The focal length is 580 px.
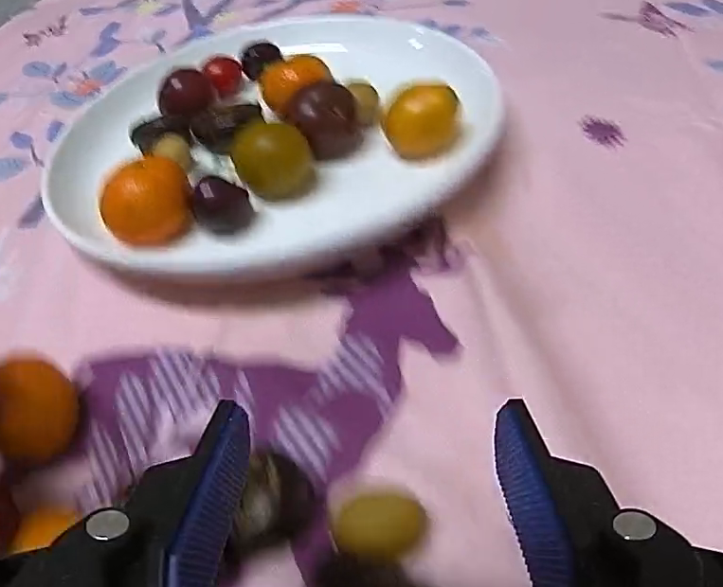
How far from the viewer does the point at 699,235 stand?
0.24 metres

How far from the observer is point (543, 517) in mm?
86

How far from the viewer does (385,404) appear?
208 mm

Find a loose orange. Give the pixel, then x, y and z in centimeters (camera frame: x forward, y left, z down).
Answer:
(27, 410), at (18.7, 12.3, 4.4)

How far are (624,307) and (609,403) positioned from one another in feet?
0.16

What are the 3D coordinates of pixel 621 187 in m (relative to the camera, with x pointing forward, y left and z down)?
(0.270, -0.130, -0.052)

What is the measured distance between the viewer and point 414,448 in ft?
0.64

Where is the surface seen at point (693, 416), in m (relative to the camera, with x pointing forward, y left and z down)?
(0.182, -0.118, 0.045)

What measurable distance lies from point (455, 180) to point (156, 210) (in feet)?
0.44

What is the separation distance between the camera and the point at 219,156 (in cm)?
31.9

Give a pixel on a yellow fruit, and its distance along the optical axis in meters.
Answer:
(378,522), 0.159 meters

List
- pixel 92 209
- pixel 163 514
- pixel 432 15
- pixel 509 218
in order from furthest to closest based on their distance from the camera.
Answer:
pixel 432 15 > pixel 92 209 > pixel 509 218 > pixel 163 514

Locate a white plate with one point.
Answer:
(447, 152)

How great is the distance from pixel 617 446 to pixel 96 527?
0.17 metres

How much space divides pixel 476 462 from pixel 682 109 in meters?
0.27

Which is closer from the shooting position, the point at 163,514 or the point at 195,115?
the point at 163,514

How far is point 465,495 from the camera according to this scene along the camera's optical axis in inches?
7.06

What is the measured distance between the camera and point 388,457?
7.58 inches

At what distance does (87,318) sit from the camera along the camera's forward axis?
251 mm

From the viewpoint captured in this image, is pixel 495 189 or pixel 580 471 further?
pixel 495 189
